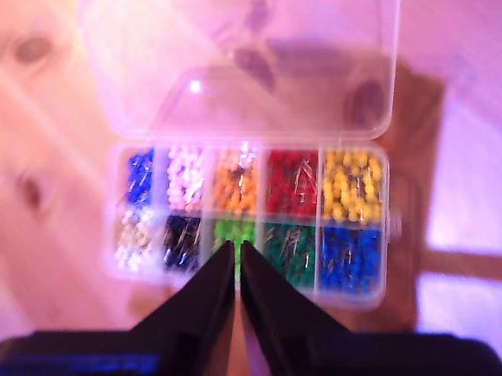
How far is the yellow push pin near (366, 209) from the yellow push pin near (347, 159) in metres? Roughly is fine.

0.02

